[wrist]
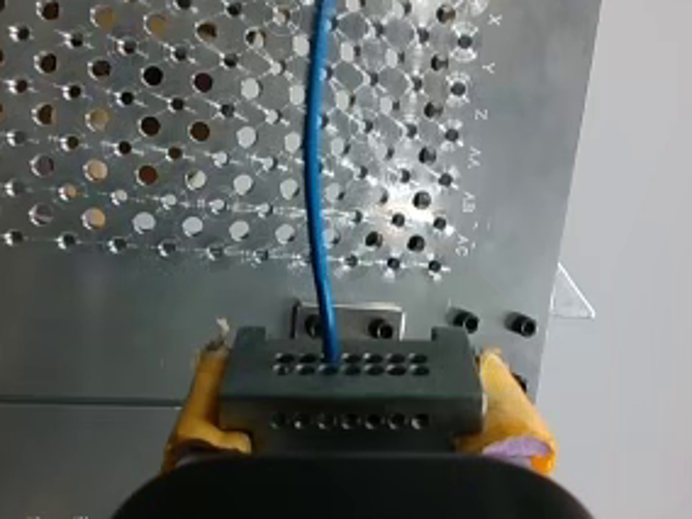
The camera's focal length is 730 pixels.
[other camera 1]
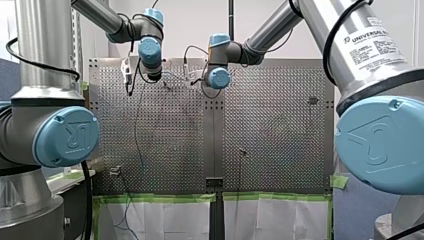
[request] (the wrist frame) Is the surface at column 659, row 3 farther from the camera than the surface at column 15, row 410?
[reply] Yes.
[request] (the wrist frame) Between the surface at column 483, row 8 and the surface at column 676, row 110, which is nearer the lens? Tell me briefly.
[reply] Closer: the surface at column 483, row 8
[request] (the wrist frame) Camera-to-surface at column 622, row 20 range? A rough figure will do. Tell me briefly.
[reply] About 360 millimetres from the camera.
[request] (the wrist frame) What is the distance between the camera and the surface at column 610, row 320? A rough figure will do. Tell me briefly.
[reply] I'd estimate 393 millimetres.
